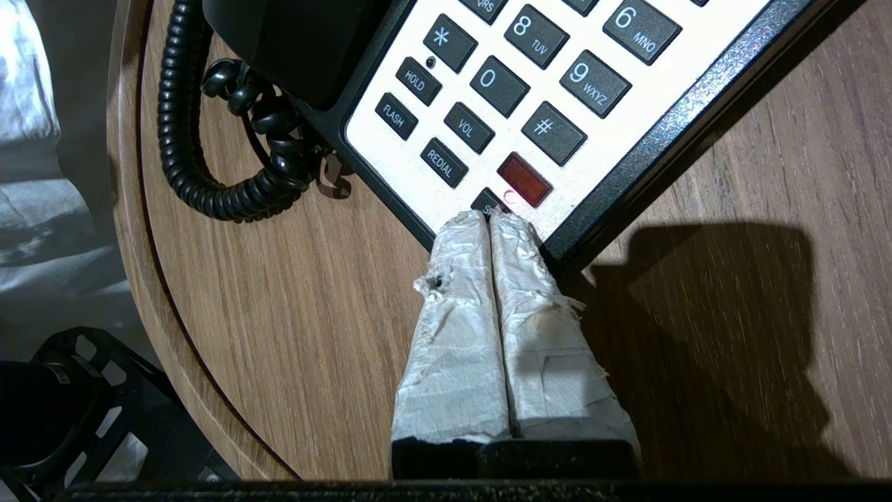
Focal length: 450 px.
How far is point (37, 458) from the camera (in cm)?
37.4
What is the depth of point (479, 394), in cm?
7.3
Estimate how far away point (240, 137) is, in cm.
20.8
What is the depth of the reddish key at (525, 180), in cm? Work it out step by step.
True size ≈ 1.5 cm
Edges: (504, 161), (544, 198)
Apparent size = √((544 − 504)² + (198 − 161)²) = 54 px
Distance from the camera = focal length × true size ÷ apparent size = 450 × 1.5 ÷ 54 = 12.5 cm
